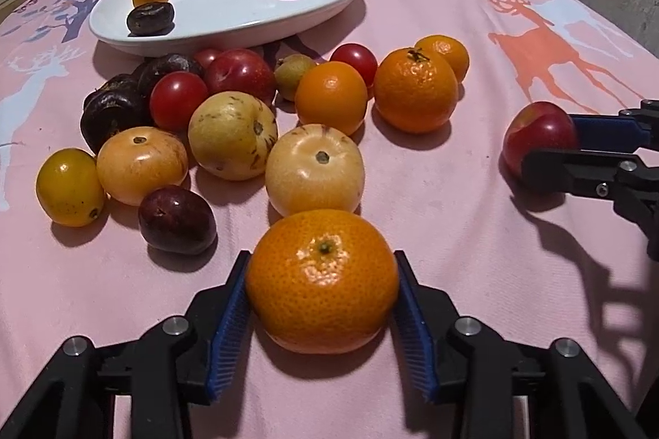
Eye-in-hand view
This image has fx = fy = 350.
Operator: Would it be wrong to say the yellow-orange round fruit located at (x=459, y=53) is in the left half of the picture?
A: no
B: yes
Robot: B
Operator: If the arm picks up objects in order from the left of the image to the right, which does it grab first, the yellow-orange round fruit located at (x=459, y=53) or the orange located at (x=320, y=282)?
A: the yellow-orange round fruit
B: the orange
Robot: B
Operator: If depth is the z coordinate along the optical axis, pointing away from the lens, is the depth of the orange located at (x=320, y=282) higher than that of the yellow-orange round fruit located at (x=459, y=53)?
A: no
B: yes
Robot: A
